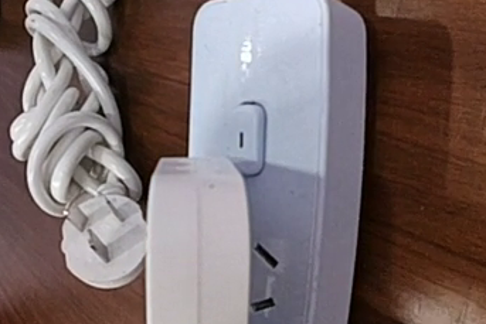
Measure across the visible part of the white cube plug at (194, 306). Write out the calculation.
Actual size ≈ 1.7 cm
Endpoints: (146, 306), (250, 306)
Size in pixels = 250 - 146 = 104 px
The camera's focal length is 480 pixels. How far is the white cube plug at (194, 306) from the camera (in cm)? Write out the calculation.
Depth = focal length * actual size / size in pixels = 480 * 1.7 / 104 = 7.8 cm
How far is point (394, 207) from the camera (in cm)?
12.1
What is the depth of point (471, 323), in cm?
10.0
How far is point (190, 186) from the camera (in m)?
0.08
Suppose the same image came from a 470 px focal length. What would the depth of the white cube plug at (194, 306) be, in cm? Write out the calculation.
Depth = focal length * actual size / size in pixels = 470 * 1.7 / 104 = 7.7 cm
